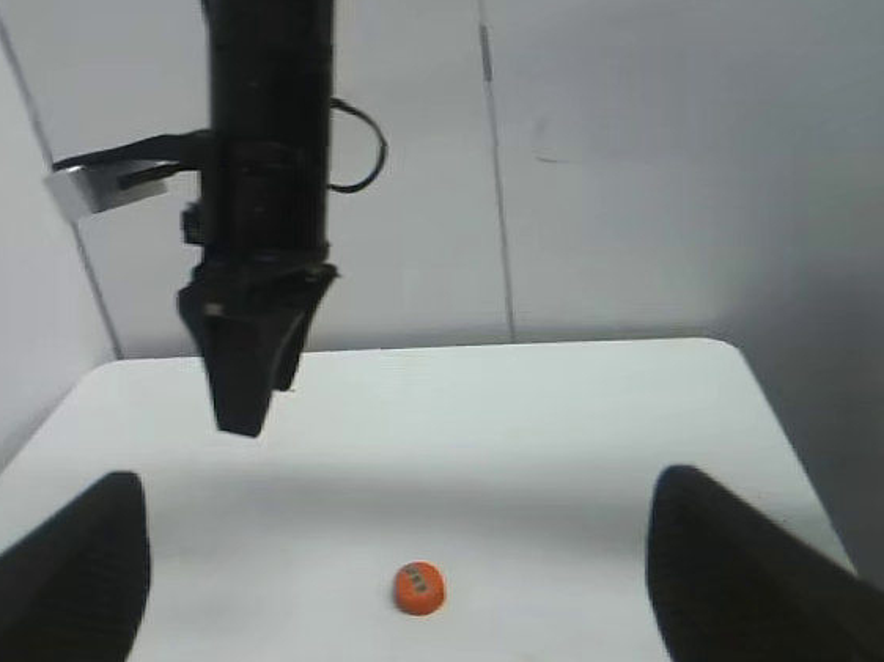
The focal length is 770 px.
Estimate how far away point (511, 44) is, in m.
0.627
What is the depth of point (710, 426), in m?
0.571
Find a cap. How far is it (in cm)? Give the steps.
Location: (416, 587)
Edges: (419, 562), (419, 615)
Apparent size = 615 − 562 = 53 px
Actual size ≈ 3.2 cm
Depth = focal length × actual size ÷ apparent size = 770 × 3.2 ÷ 53 = 46.5 cm
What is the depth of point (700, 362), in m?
0.647
